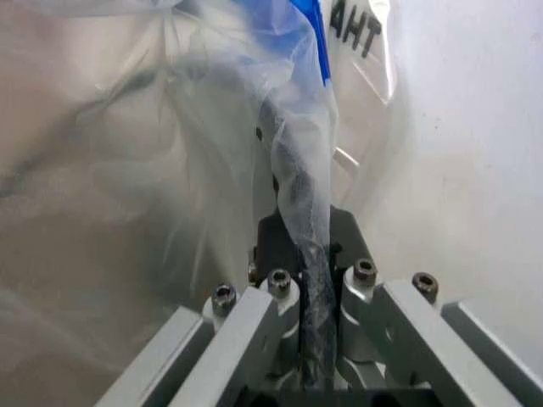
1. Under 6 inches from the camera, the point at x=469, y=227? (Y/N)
N
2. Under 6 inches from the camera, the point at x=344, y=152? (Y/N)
N
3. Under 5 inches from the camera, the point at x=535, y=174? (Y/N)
N
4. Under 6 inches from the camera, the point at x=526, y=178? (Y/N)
N
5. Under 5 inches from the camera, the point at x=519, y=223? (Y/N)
N
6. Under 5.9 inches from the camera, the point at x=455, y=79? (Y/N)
N
